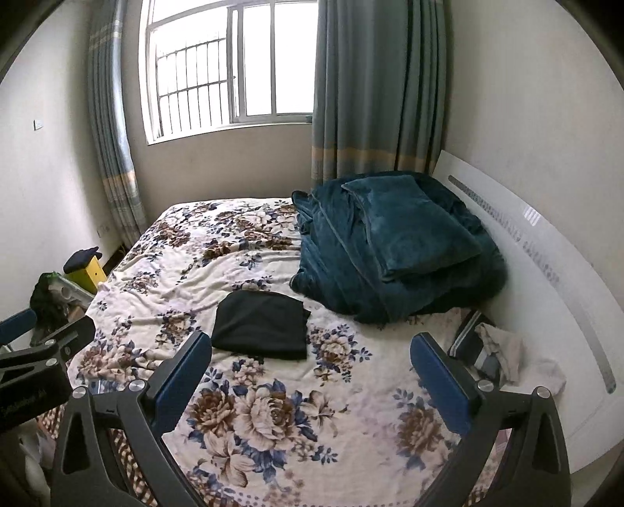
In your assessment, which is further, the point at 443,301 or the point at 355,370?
the point at 443,301

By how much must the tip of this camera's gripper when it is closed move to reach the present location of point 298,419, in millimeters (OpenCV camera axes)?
(-32, 376, 413)

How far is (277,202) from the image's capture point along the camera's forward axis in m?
1.418

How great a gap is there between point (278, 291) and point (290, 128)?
1.153 metres

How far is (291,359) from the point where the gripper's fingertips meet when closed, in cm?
61.3

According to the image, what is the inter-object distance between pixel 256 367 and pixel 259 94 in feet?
5.582

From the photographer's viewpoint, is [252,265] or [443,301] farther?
[252,265]

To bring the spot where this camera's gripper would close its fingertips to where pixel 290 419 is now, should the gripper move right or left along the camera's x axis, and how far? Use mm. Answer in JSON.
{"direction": "left", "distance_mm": 54}

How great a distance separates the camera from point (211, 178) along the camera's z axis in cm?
163.3

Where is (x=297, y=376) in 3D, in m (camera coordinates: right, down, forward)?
(-0.037, 0.328, 0.644)

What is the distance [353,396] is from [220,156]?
1676 mm

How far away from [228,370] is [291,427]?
9.82 inches

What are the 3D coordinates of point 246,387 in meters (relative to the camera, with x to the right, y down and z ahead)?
(-0.180, 0.352, 0.601)

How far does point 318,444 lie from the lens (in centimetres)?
48.4

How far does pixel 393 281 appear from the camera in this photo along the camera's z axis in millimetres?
758

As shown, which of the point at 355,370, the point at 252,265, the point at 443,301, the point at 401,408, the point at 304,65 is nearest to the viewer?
the point at 401,408

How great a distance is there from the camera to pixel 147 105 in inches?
50.31

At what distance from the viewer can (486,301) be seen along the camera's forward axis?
32.60 inches

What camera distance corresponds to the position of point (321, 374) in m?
0.650

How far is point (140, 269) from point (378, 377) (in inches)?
44.17

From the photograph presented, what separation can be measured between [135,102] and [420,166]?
87.77 inches

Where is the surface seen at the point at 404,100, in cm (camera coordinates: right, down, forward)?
(59.6, -102.9, 117.9)

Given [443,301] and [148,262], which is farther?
[148,262]

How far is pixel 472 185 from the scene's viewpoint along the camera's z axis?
1006mm

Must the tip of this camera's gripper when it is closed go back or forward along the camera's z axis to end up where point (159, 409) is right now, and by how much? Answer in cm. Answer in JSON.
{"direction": "back", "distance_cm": 6.3}

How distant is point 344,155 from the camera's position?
1.433 meters

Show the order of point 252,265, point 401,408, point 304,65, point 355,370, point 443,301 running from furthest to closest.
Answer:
point 304,65, point 252,265, point 443,301, point 355,370, point 401,408
